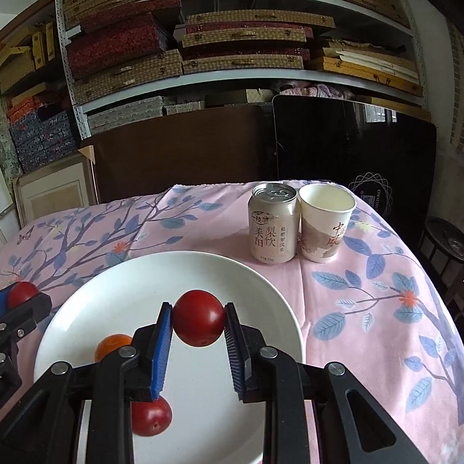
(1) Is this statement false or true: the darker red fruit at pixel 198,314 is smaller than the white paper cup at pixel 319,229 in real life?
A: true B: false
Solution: A: true
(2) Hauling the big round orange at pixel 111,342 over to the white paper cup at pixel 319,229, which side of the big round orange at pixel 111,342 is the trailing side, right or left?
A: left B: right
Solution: A: left
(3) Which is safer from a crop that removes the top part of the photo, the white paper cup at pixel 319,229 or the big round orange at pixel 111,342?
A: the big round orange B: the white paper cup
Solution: A: the big round orange
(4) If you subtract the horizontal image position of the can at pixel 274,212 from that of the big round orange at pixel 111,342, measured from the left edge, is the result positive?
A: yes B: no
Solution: B: no
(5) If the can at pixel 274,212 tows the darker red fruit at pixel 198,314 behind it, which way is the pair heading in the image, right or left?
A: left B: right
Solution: B: right
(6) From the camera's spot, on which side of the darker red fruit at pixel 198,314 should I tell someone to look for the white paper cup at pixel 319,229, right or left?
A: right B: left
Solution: A: right
